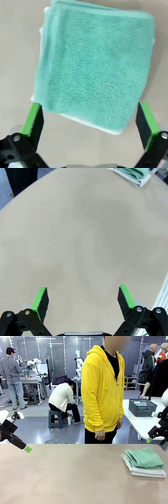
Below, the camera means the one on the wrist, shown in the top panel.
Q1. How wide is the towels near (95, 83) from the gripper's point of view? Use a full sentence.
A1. The physical width of the towels near (95, 83) comes out to 6.8 inches.

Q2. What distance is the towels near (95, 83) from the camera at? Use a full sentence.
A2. The towels near (95, 83) lies at roughly 10.1 inches from the camera.

